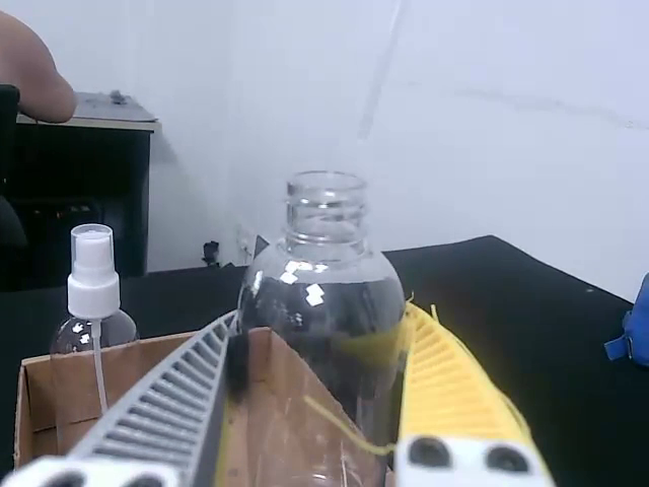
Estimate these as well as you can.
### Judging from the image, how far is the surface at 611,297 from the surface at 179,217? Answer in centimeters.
~154 cm.

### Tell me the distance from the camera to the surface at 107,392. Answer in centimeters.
~23 cm.

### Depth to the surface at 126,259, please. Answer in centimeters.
~174 cm.

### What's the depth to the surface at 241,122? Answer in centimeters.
~170 cm.

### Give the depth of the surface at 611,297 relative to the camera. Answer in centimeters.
~65 cm.

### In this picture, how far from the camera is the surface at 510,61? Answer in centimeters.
~80 cm.

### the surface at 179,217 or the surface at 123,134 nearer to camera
The surface at 123,134.

